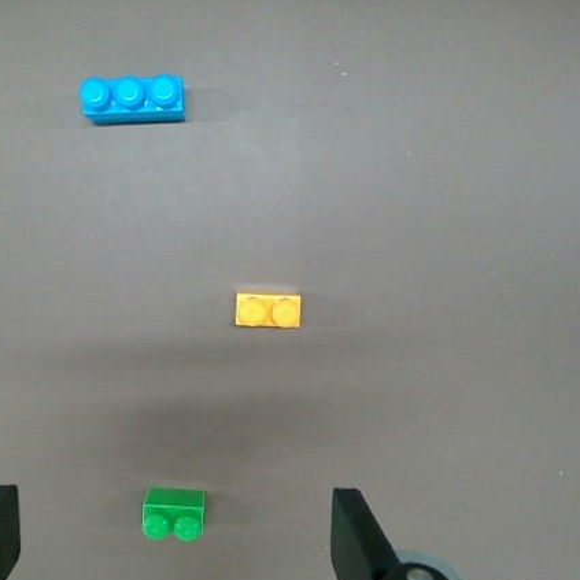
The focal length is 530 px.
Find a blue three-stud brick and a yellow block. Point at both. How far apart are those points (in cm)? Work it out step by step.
Blue three-stud brick: pixel (126, 100), depth: about 48.4 cm
Yellow block: pixel (257, 310), depth: about 51.3 cm
Gap across the image: about 22.7 cm
Depth gap = 51.3 - 48.4 = 2.9 cm
Distance = sqrt(gap across the image^2 + depth gap^2) = sqrt(22.7^2 + 2.9^2) = 22.9 cm
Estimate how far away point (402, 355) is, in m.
0.56
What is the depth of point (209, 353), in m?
0.56
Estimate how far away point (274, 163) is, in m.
0.54
